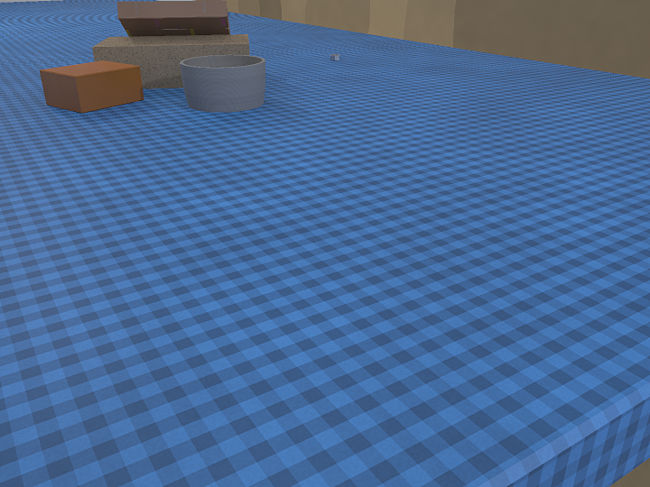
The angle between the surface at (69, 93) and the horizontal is 90°.
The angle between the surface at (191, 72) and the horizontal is 89°.
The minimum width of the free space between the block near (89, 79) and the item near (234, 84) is 3.4 centimeters.
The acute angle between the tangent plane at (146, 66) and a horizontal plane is 90°.
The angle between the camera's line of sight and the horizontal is 26°.
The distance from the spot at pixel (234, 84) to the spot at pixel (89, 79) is 9.9 centimeters.
